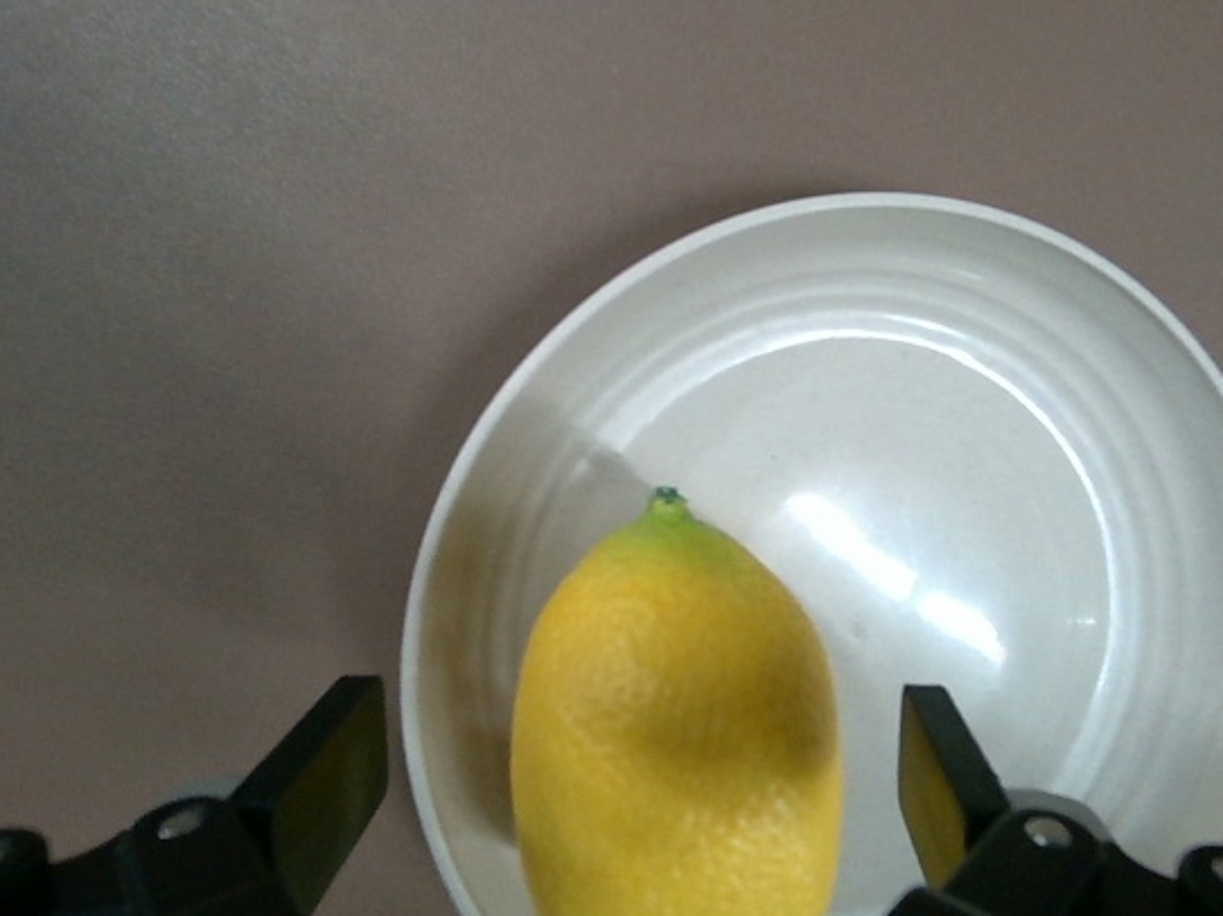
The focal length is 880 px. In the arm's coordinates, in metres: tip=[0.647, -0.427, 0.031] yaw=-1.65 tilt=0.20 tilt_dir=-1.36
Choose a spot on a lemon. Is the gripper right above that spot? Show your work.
Lemon: at (675, 718)
Where the gripper would land: (644, 726)
Error right in the picture ~ 0.002 m
Error up in the picture ~ 0.011 m
Picture right, in the arm's axes = (cos(yaw), sin(yaw)) = (cos(-1.65), sin(-1.65)) = (-0.079, -0.997)
Picture up, in the arm's axes = (-sin(yaw), cos(yaw)) = (0.997, -0.079)
Move = error right * picture right + error up * picture up = 0.002 * (-0.079, -0.997) + 0.011 * (0.997, -0.079) = (0.011, -0.003) m
New position = tip + move = (0.647, -0.427) + (0.011, -0.003) = (0.658, -0.430) m
Length of the move = sqrt(0.011**2 + (-0.003)**2) = 0.011 m
Lined up (within 0.02 m)? 0.011 < 0.02, so yes
